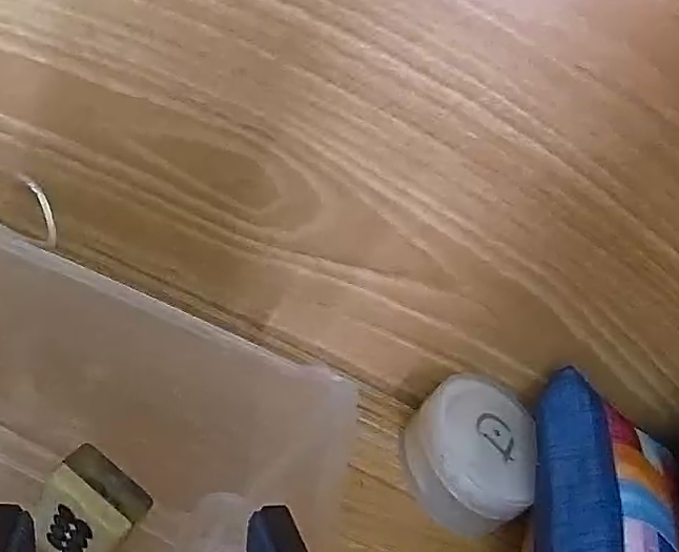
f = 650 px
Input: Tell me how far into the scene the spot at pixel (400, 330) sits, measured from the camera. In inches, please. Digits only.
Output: 10.9
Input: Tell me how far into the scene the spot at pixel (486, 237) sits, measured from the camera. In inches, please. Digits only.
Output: 9.9
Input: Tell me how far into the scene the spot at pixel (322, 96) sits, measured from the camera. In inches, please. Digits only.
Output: 9.0
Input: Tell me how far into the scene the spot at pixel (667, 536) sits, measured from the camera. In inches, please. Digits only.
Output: 8.2
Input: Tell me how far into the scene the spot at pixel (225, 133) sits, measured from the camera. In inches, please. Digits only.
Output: 9.4
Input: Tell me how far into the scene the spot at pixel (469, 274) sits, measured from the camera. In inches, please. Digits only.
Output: 10.3
